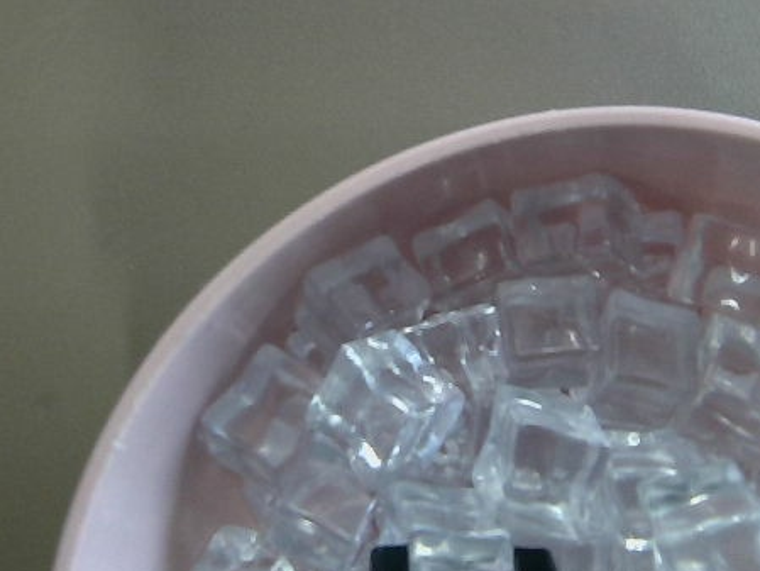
[request] If the pink bowl at column 149, row 504 were picked up and set down at the ice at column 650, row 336, which way would it have moved across the image: left or right?
[reply] Right.
[request] In this photo, which way must the pink bowl at column 149, row 504 travel vertically to reach the ice: up or down?
[reply] Up.
[request] Does the ice have a width smaller than 3.5 cm? Reply YES or NO.
[reply] YES.
